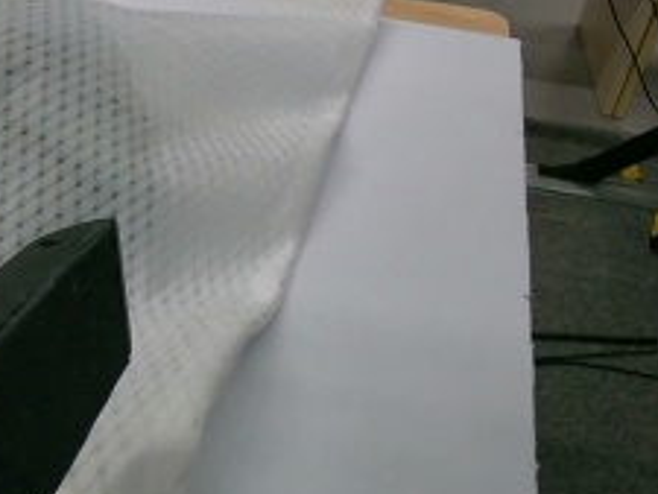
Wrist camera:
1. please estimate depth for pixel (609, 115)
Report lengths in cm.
152.0 cm.
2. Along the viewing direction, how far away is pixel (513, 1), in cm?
200.0 cm.
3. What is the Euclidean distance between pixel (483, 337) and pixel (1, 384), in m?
0.199 m.
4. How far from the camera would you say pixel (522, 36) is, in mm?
1810 mm.
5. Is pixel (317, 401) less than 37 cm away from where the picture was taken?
Yes.
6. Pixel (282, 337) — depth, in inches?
9.3 in.
